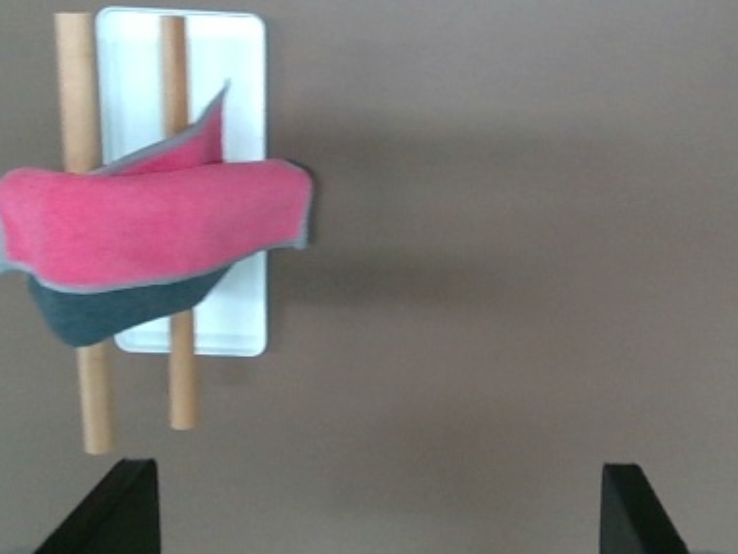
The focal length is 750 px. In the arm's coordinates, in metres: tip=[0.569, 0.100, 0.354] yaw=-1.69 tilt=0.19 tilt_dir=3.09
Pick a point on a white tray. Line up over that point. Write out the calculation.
White tray: at (223, 39)
Where the gripper would land: (406, 139)
Error right in the image ≈ -0.117 m
Error up in the image ≈ 0.070 m
Image right, in the arm's axes = (cos(yaw), sin(yaw)) = (cos(-1.69), sin(-1.69)) = (-0.119, -0.993)
Image up, in the arm's axes = (-sin(yaw), cos(yaw)) = (0.993, -0.119)
Move = error right · image right + error up · image up = -0.117 · (-0.119, -0.993) + 0.070 · (0.993, -0.119) = (0.083, 0.108) m
Target = tip + move = (0.569, 0.100) + (0.083, 0.108) = (0.652, 0.208) m
Distance to move = √(0.083² + 0.108²) = 0.136 m
Lined up already (within 0.02 m)? 0.136 ≥ 0.02, so no
